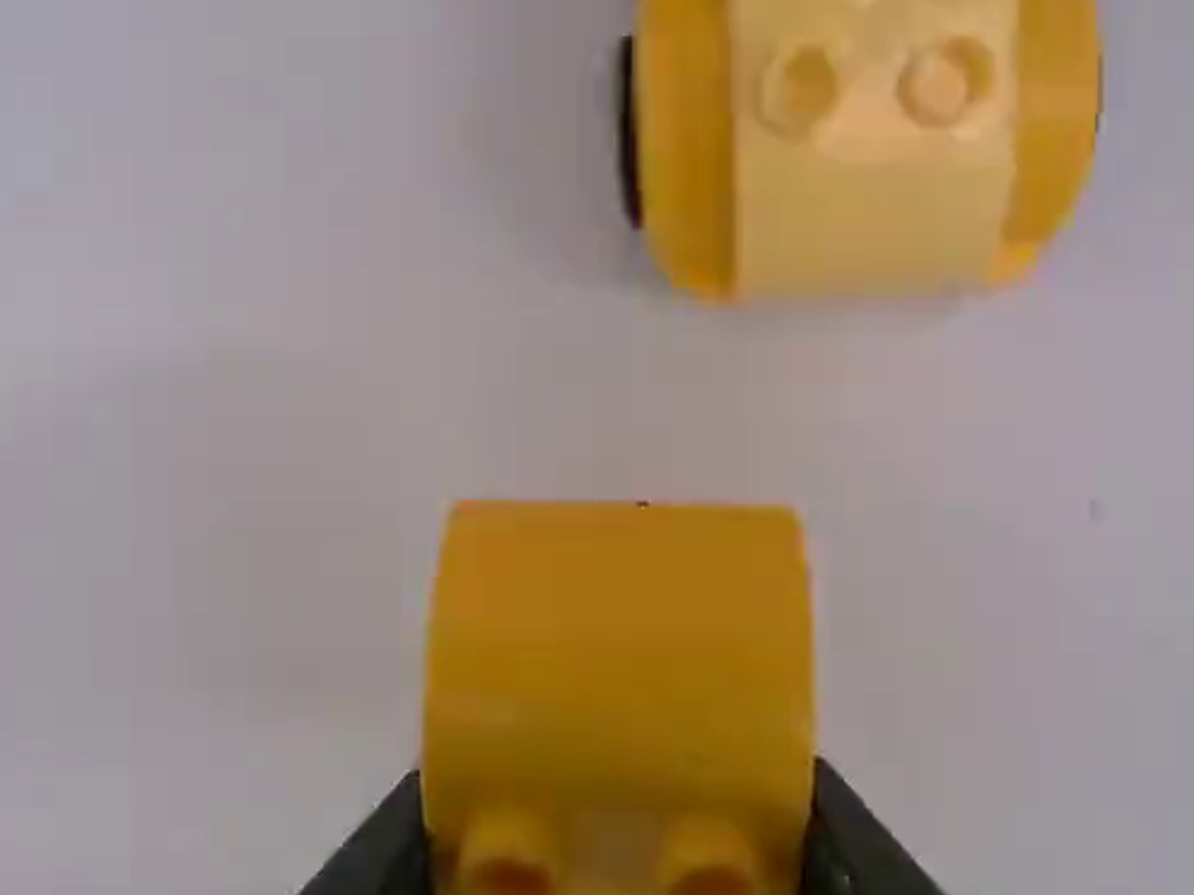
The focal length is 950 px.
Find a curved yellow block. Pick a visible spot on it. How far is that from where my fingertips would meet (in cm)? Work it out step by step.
Where the fingertips would meet: at (618, 811), depth: about 9.5 cm
Curved yellow block: at (618, 732), depth: about 7.4 cm
Forward = object depth - fingertip depth = 7.4 - 9.5 = -2.1 cm
Right of the fingertips: about 0.0 cm
Down from the fingertips: about -1.4 cm
Total distance = sqrt(forward^2 + right^2 + down^2) = sqrt((-2.1)^2 + 0.0^2 + (-1.4)^2) = 2.5 cm
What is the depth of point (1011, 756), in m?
0.161
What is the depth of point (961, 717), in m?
0.160
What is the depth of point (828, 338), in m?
0.150
